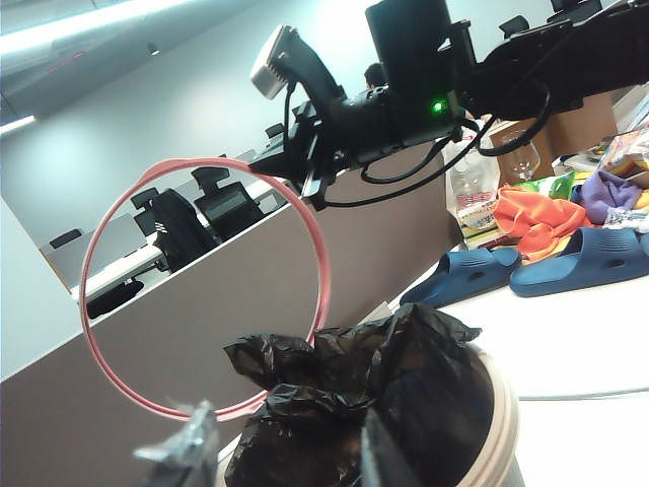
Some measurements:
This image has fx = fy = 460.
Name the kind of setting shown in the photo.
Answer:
An office or lab workspace
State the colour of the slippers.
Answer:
The slippers are blue.
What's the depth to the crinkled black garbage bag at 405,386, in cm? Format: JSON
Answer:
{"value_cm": 31}
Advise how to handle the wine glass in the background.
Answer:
Gently, by the stem
